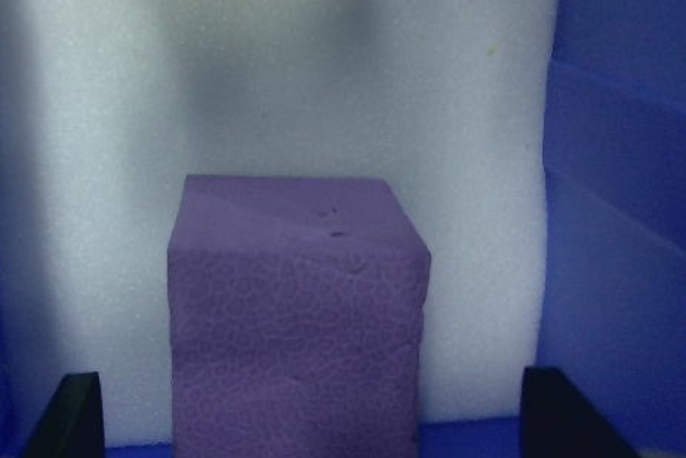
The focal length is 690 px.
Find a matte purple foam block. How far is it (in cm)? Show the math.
Pixel: (300, 276)
Edge pixels: (170, 331), (420, 333)
Apparent span = √((420 − 170)² + (333 − 331)²) = 250 px
Physical span ≈ 5.6 cm
Depth = focal length × physical span / apparent span = 690 × 5.6 / 250 = 15.5 cm
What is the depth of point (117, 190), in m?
0.206
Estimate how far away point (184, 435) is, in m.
0.158
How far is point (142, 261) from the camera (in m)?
0.211
